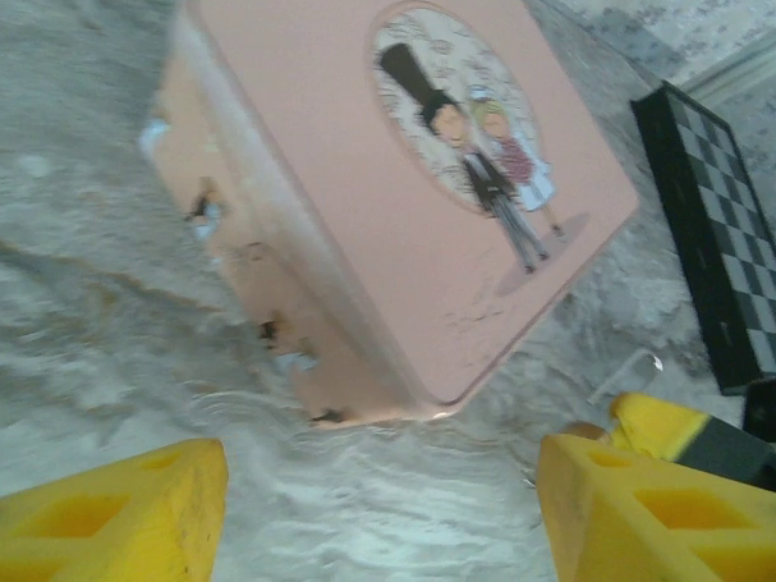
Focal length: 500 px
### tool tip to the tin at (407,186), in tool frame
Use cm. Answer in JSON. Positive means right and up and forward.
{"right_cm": 1.3, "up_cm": 1.6, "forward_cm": 12.5}

